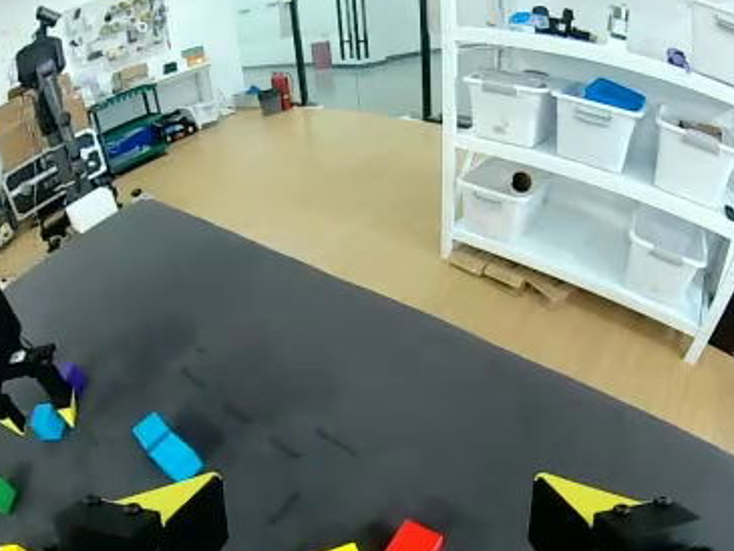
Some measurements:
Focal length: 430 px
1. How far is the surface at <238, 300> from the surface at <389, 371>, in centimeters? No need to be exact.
23
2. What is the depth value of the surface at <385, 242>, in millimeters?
1934
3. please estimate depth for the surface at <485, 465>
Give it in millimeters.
314
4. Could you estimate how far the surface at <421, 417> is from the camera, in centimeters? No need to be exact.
36
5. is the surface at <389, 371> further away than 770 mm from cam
no
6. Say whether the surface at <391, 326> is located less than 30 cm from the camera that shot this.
no
